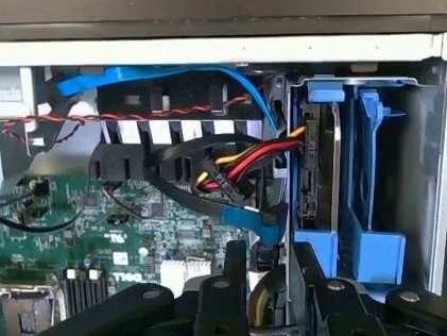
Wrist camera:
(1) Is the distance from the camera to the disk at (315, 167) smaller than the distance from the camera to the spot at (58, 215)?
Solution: yes
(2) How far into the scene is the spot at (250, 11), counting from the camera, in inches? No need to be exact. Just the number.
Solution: 7
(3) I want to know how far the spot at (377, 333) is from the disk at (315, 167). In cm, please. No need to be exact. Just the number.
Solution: 12
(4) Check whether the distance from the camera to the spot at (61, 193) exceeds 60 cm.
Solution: no
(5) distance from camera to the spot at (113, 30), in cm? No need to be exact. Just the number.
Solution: 18
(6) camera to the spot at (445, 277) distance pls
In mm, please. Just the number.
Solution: 207
